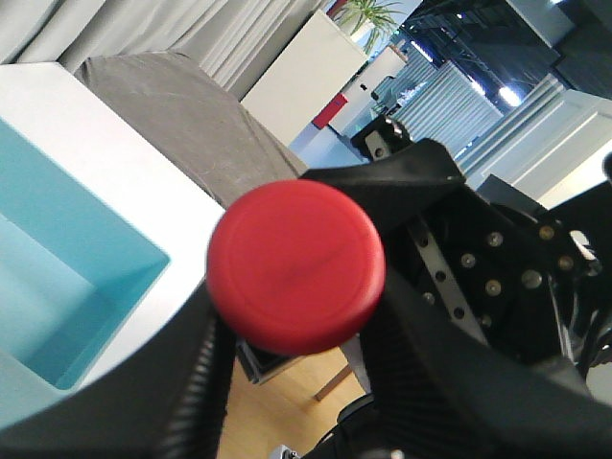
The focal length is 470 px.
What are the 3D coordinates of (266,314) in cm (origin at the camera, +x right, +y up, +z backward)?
(-0.9, -1.8, -10.2)

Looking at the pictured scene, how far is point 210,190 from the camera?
107.0cm

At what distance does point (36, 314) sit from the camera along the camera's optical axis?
52.4cm

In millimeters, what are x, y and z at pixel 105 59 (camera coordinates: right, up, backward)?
(-487, 413, -1136)

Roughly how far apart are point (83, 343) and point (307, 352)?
1.690 feet

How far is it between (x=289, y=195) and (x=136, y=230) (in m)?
0.520

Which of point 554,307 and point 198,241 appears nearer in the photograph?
point 554,307

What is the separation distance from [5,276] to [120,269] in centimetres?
12.3

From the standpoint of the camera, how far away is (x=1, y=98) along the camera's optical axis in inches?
28.67

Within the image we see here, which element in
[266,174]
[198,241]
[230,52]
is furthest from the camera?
[230,52]

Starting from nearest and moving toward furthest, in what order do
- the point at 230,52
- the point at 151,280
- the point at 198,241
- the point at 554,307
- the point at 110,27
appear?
the point at 554,307, the point at 151,280, the point at 198,241, the point at 110,27, the point at 230,52

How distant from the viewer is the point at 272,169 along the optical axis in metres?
1.486

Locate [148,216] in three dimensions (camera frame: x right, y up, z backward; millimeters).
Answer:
(-273, 23, -815)

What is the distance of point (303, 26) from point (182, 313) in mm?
2481

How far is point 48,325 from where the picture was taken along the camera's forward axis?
52.5 centimetres

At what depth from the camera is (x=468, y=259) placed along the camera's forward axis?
0.192 metres

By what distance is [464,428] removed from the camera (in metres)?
0.070

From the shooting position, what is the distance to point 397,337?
98 millimetres

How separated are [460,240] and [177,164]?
92.6cm

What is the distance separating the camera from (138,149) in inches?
37.11

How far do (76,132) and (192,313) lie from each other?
2.735 feet

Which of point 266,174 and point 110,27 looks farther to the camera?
point 266,174
